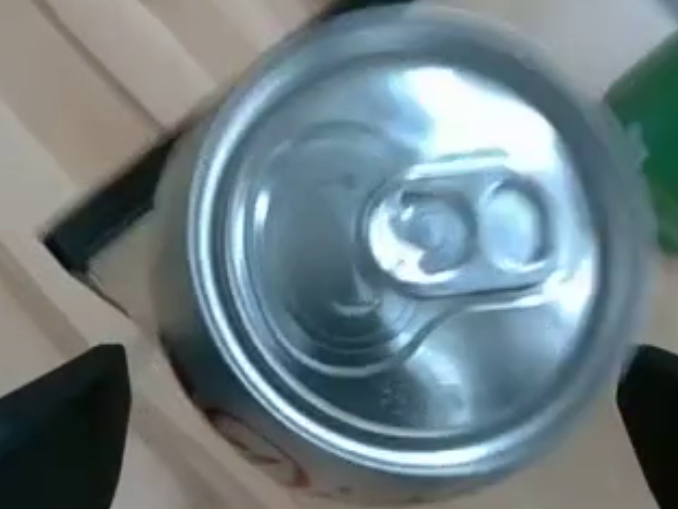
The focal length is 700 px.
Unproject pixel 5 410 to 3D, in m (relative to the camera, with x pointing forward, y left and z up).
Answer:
(0.080, 0.038, -0.018)

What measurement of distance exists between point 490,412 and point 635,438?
0.126 feet

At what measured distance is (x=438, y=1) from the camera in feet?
0.743

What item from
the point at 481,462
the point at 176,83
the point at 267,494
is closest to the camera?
the point at 481,462

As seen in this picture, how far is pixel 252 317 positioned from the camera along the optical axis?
78 mm

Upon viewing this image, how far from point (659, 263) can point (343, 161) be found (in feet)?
0.551

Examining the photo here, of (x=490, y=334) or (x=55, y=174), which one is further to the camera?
(x=55, y=174)

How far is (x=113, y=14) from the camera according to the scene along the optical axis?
364 mm

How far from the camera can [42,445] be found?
0.253 ft

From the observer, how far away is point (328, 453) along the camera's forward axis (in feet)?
0.252

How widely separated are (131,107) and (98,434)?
11.43 inches

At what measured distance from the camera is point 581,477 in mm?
202

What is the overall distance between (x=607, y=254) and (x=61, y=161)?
1.030ft

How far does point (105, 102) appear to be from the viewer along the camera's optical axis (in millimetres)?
354

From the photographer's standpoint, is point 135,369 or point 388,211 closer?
point 388,211

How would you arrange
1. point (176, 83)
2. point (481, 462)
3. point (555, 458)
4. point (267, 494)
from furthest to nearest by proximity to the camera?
point (176, 83)
point (267, 494)
point (555, 458)
point (481, 462)

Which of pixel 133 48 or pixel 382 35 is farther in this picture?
pixel 133 48

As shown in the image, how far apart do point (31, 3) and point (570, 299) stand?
1.176 feet

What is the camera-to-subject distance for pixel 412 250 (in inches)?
3.18

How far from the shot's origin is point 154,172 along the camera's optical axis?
6.63 inches

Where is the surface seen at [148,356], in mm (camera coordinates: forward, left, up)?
(332, 90, -48)

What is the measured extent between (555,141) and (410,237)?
0.072 feet

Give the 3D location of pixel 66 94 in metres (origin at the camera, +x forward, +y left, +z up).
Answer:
(0.352, 0.137, 0.080)
